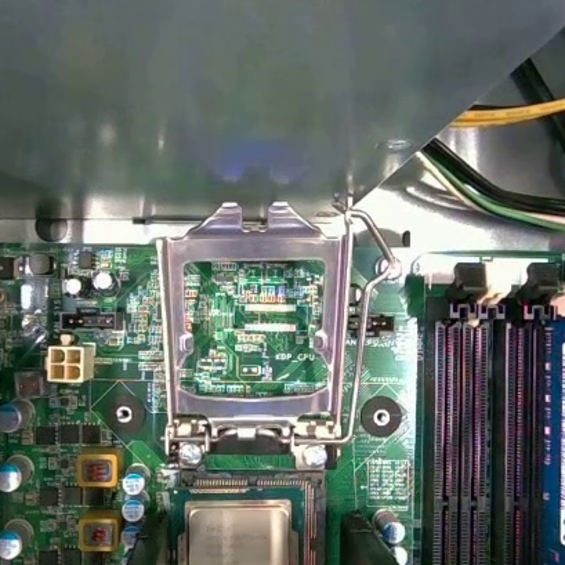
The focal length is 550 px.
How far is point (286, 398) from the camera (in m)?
0.155
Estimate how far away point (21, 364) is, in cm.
16.1
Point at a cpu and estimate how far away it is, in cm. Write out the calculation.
Position in the image: (239, 557)
Edge pixels: (185, 558), (297, 556)
Size in the image = sqrt((297 - 185)^2 + (558 - 556)^2) = 112 px
Real size: about 3.2 cm
Depth = focal length * real size / size in the image = 550 * 3.2 / 112 = 15.7 cm
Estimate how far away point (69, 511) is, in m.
0.160
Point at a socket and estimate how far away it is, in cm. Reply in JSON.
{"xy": [245, 486], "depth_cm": 15.5}
